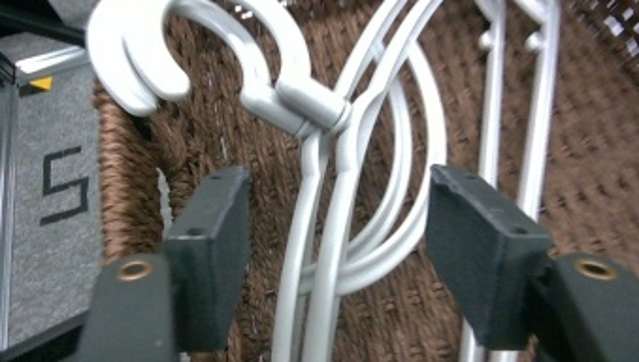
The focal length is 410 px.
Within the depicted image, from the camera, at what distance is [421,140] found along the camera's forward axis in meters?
0.232

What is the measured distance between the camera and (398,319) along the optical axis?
199 millimetres

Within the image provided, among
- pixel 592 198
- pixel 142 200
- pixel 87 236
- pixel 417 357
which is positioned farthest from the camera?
pixel 87 236

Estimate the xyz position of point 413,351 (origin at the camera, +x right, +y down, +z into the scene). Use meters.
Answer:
(0.044, 0.079, 0.193)

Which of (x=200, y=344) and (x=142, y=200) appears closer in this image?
(x=200, y=344)

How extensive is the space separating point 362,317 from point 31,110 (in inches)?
49.01

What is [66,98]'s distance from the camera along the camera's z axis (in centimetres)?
110.4

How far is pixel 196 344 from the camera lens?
0.250 feet

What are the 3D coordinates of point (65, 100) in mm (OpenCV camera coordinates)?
(-707, -223, 1102)

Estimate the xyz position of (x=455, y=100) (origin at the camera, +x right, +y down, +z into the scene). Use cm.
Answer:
(8.1, -4.8, 24.5)

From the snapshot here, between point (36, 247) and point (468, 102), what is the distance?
1032mm

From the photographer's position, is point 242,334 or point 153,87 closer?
point 153,87

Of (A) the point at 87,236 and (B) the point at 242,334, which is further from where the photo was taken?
(A) the point at 87,236

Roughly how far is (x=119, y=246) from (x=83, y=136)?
1.120 meters

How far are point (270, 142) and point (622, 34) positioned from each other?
0.219 meters

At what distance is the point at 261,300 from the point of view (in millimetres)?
203

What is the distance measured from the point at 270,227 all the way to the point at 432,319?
0.092 meters

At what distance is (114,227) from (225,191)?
0.036 meters

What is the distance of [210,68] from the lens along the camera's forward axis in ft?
0.856

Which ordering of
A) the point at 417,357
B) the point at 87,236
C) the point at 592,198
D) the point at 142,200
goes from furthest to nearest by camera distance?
the point at 87,236 → the point at 592,198 → the point at 417,357 → the point at 142,200

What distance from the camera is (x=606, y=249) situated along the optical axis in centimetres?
20.5

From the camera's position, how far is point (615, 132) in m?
0.230

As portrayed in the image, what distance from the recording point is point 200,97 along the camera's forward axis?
0.775 feet
